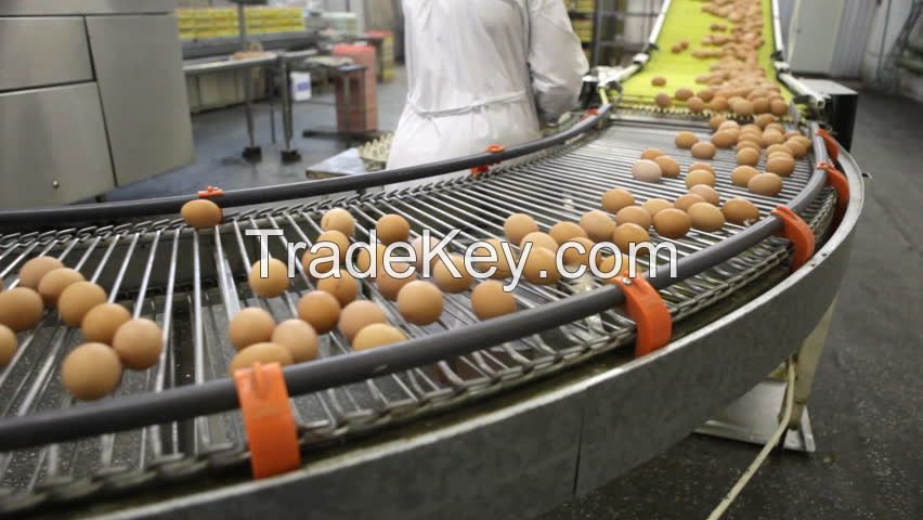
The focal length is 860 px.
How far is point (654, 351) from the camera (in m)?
0.898
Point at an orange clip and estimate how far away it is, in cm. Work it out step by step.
Position in the image: (268, 419)
Edges: (256, 363), (278, 472)
Apparent size = sqrt((278 - 256)**2 + (472 - 363)**2) = 111 px
Actual size ~ 9.0 cm
Depth = focal length * actual size / apparent size = 860 * 9.0 / 111 = 69.7 cm
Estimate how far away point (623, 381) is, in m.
0.860
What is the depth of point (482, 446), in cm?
77.5
